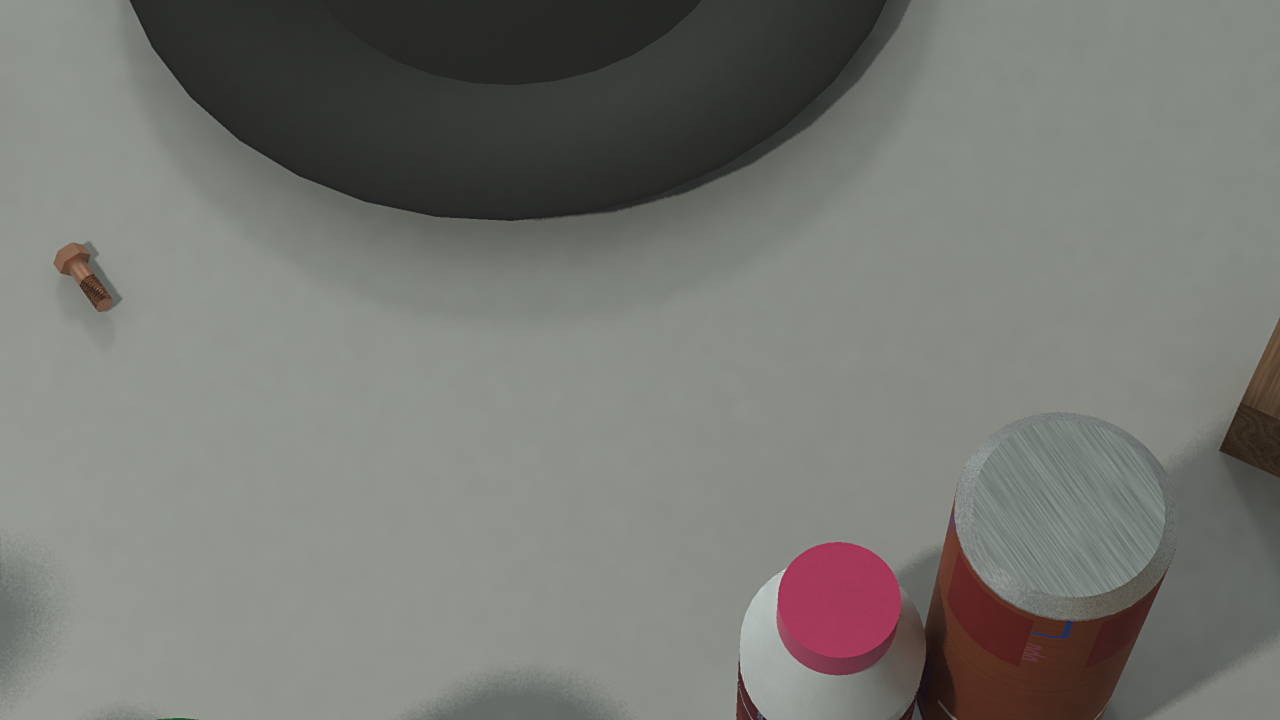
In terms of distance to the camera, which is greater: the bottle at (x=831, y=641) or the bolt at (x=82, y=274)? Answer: bolt
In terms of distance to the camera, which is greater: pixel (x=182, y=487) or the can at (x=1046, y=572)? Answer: pixel (x=182, y=487)
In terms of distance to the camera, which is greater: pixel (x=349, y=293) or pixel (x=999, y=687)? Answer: pixel (x=349, y=293)
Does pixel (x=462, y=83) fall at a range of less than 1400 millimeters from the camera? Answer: yes
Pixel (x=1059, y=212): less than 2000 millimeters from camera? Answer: yes
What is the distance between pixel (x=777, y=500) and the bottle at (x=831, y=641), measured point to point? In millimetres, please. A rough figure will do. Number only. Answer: 133
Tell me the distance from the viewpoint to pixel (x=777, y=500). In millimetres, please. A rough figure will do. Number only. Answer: 771
